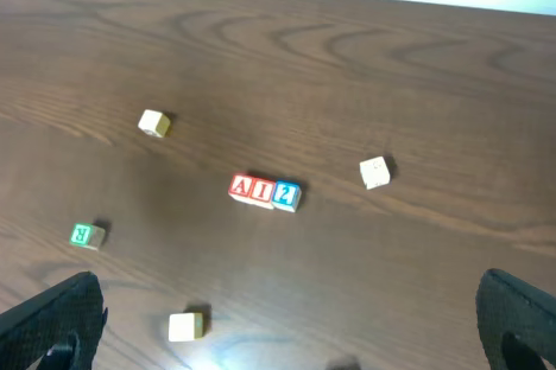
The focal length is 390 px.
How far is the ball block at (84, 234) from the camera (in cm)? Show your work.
Physical size ≈ 4.1 cm
Edges: (73, 232), (103, 239)
Size in the image = √((103 − 73)² + (239 − 232)²) = 31 px
Depth = focal length × physical size / size in the image = 390 × 4.1 / 31 = 51.6 cm
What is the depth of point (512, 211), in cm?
46.7
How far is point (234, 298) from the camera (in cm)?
49.5
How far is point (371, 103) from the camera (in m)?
0.560
